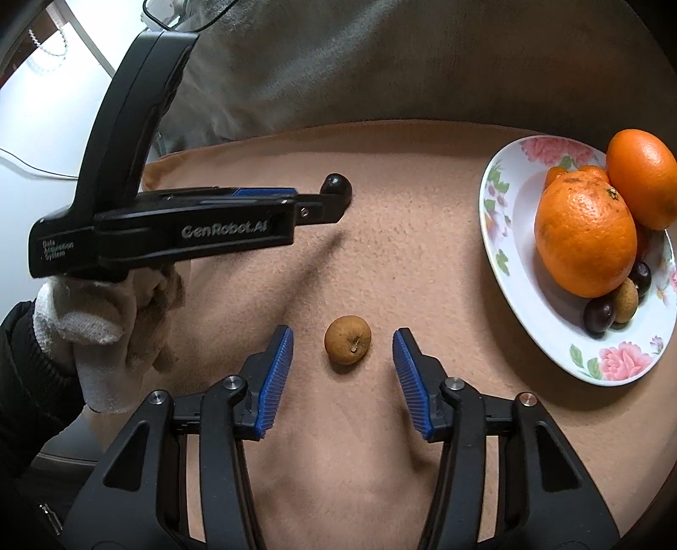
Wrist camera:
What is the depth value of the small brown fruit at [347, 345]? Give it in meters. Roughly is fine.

0.13

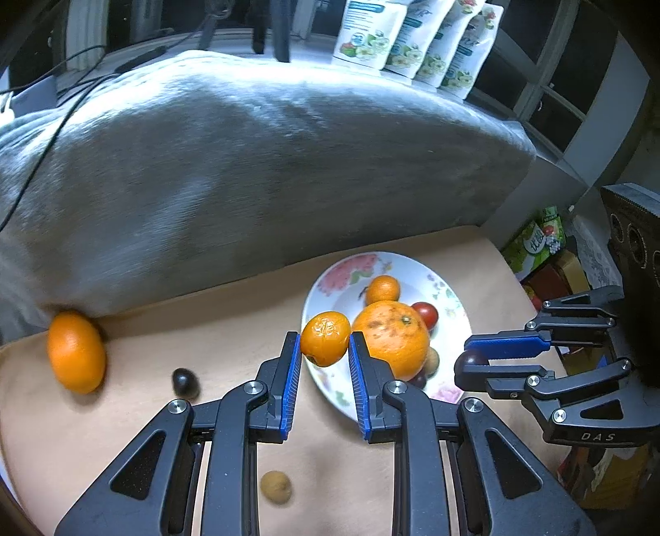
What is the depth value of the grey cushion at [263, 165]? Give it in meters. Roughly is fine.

0.14

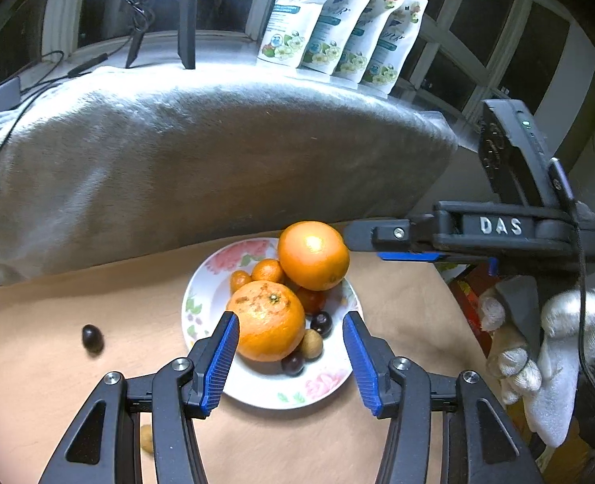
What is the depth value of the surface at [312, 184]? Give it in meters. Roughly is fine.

0.27

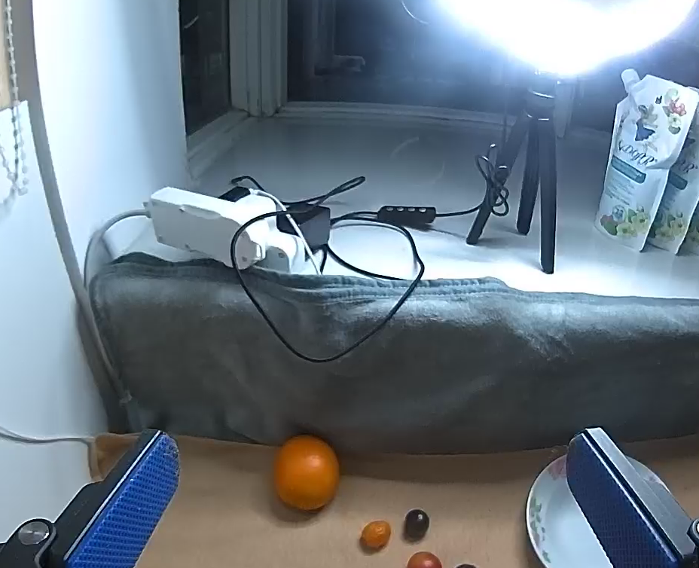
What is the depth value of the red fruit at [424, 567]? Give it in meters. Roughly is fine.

0.34

